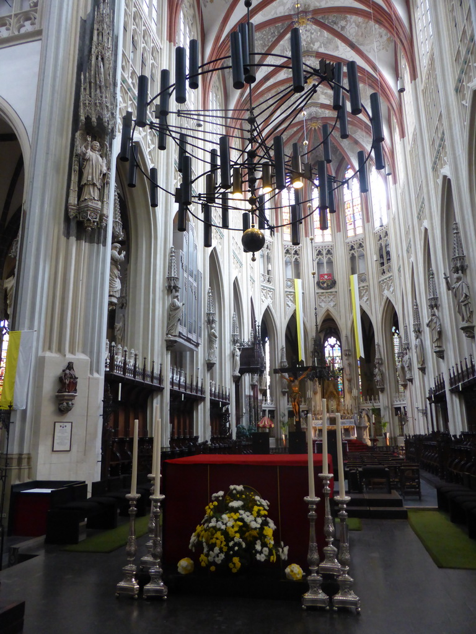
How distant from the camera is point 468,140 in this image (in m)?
12.5

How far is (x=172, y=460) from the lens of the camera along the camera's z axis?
4547 mm

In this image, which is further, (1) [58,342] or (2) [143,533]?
(1) [58,342]

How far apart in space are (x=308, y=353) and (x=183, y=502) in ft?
92.5

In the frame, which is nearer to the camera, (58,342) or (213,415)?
(58,342)

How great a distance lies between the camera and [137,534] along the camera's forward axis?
6648mm

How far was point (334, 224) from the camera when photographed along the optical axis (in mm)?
33375

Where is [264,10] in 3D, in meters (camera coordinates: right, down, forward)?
(1.28, -14.95, 23.09)

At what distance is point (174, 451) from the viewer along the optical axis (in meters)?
13.0

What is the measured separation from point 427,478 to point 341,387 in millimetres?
18336

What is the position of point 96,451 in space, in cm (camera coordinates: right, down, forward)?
(-282, 268, 948)

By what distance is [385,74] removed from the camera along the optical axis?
2462cm

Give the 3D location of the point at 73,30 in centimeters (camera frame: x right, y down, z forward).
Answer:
(-367, -640, 1059)

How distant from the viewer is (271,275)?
32.2m

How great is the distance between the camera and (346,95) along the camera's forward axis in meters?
25.3

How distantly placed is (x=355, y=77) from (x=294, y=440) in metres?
6.63

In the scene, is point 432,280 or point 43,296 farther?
point 432,280

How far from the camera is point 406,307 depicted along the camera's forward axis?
25.6m

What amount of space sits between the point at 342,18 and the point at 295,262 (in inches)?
583

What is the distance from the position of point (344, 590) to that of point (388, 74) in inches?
1044

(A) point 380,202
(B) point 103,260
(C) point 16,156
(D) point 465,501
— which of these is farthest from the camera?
(A) point 380,202

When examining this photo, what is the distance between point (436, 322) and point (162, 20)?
1437cm

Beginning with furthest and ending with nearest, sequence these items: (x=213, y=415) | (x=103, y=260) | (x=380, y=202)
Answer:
(x=380, y=202), (x=213, y=415), (x=103, y=260)
